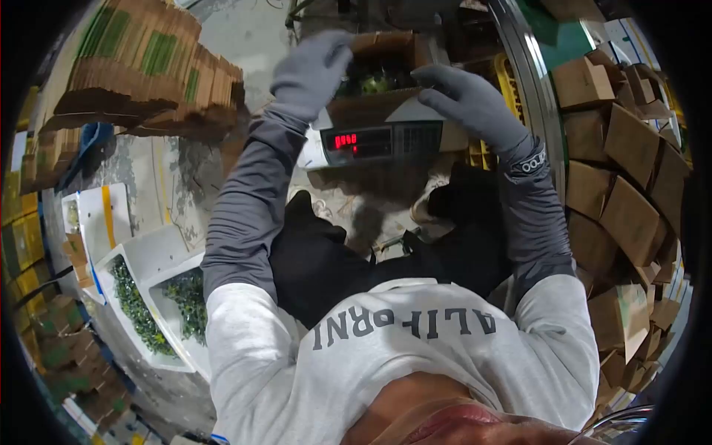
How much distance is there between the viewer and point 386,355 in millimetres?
193

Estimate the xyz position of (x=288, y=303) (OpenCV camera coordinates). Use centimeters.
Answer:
(-9.1, 10.8, 30.8)

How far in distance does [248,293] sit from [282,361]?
8.2cm

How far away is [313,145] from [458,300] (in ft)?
1.62

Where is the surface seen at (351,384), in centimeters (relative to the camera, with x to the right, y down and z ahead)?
(0.0, 13.8, 16.7)

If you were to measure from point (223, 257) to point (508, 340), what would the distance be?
31.3 cm

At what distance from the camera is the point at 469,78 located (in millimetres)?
194

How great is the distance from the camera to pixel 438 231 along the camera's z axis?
0.71m

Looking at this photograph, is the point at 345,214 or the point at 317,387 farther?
the point at 345,214

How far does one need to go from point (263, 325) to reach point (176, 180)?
30.40 inches

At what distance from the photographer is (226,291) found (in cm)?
21.5

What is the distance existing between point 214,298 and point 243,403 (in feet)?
0.40

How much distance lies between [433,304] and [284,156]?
0.24 metres

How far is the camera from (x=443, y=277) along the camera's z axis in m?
0.37

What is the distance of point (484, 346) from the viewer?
0.530 feet

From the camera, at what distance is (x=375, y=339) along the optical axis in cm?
20.9

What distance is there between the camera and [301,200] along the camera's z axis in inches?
21.17

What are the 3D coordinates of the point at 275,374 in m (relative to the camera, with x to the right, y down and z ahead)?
(-0.070, 0.135, 0.172)

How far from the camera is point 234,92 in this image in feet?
1.85

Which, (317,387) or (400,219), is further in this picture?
(400,219)
